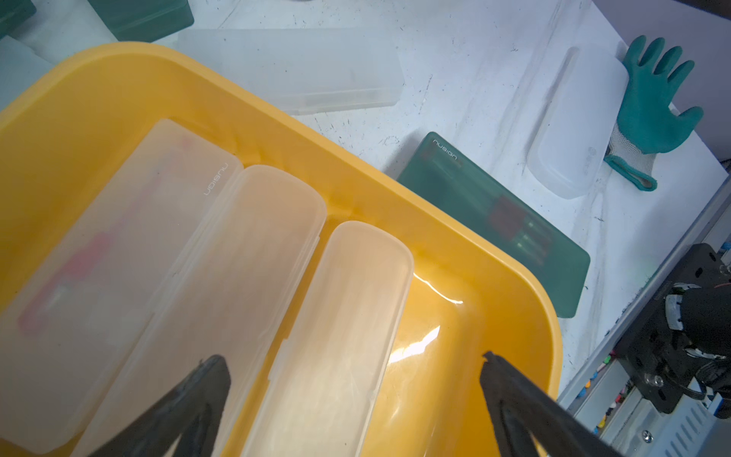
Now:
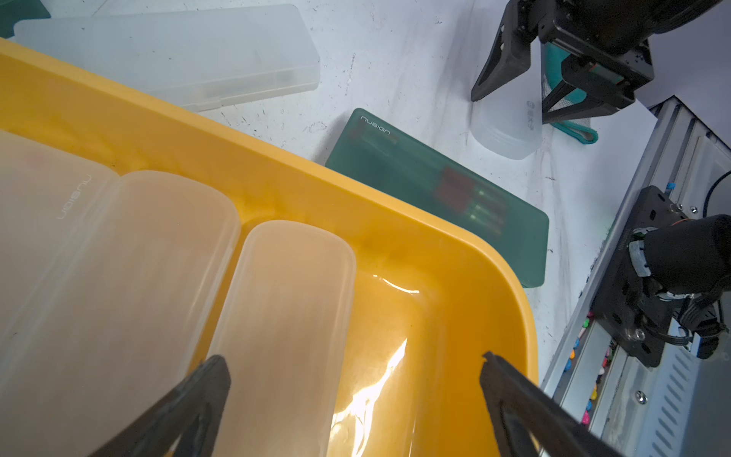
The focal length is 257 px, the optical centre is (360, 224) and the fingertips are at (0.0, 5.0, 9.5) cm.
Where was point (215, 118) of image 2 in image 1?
[311, 124]
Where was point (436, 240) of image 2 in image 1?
[483, 259]
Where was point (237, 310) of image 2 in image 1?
[317, 288]
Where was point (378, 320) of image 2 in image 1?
[422, 317]
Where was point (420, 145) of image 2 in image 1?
[481, 172]
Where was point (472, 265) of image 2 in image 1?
[512, 287]
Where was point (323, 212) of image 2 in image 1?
[391, 219]
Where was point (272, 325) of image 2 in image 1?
[343, 305]
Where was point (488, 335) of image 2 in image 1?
[517, 350]
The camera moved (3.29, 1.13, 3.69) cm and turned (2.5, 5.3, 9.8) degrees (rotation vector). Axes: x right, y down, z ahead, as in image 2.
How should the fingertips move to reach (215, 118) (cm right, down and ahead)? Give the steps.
In image 1: (311, 124)
Lens distortion: small
Corrected for the turn = (311, 124) rotated by (-2.5, -5.3, -9.8) degrees = (271, 146)
Parallax in x = 271 - 215 = 56 px
Pixels from centre = 271 - 360 = -89 px
Depth = (focal length * move right - pixels from centre * move ahead) / parallax = (257 * 3.29 - (-89) * 3.69) / 56 = (845.53 - (-328.41)) / 56 = 1173.94 / 56 = 21.0 cm
Right of the camera ~ -11.9 cm
Down from the camera ~ -8.1 cm
Offset = (right, down, depth) - fingertips = (-11.9, -8.1, 21.0) - (0.0, 5.0, 9.5) = (-11.9, -13.1, 11.5) cm
If I closed now, would that point be between the fingertips? no
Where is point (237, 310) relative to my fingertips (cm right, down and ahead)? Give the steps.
In image 1: (317, 288)
Lens distortion: small
Corrected for the turn = (317, 288) rotated by (-2.5, -5.3, -9.8) degrees = (304, 310)
Parallax in x = 304 - 237 = 67 px
Pixels from centre = 304 - 360 = -56 px
Depth = (focal length * move right - pixels from centre * move ahead) / parallax = (257 * 3.29 - (-56) * 3.69) / 67 = (845.53 - (-206.64)) / 67 = 1052.17 / 67 = 15.7 cm
Right of the camera ~ -7.5 cm
Down from the camera ~ 4.9 cm
Offset = (right, down, depth) - fingertips = (-7.5, 4.9, 15.7) - (0.0, 5.0, 9.5) = (-7.5, -0.1, 6.2) cm
If I closed now, would that point be between the fingertips? no
